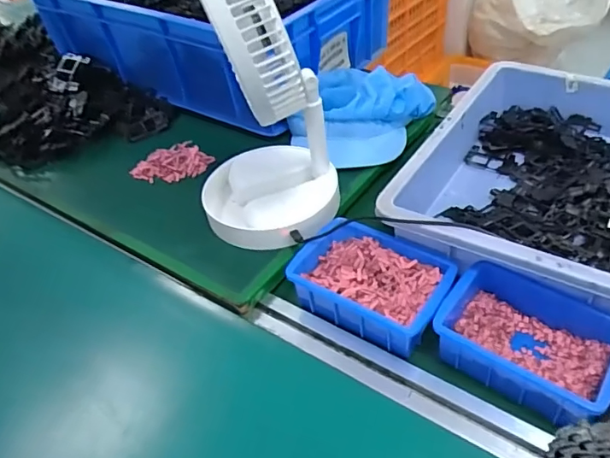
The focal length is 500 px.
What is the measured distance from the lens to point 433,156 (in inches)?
21.71

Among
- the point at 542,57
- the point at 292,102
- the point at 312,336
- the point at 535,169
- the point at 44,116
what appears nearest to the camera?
the point at 292,102

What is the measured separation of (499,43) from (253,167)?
42.61 inches

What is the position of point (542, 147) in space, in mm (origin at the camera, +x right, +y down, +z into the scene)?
(313, -108, 637)

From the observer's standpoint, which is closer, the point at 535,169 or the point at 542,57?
the point at 535,169

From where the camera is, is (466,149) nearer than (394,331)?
No

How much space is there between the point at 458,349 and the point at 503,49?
1232mm

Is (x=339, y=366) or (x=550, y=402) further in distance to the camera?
(x=339, y=366)

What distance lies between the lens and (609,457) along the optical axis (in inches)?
12.40

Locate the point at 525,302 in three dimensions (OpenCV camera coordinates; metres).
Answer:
(0.211, 0.071, 0.464)

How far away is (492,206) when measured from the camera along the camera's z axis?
0.561 m

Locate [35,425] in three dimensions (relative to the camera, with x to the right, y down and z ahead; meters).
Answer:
(-0.274, 0.201, 0.548)

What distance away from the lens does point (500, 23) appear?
4.474 feet

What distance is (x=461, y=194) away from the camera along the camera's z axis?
23.50 inches

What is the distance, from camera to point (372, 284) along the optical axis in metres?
0.499

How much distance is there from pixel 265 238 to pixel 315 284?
89 mm

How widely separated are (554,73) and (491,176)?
166 mm

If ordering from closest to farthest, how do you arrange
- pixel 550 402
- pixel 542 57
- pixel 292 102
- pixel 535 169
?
pixel 550 402 → pixel 292 102 → pixel 535 169 → pixel 542 57

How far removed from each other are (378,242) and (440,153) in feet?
0.455

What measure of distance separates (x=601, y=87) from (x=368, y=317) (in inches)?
17.43

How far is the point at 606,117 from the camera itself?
0.622 metres

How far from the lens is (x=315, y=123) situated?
1.803 feet

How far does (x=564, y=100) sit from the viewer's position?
64.1cm
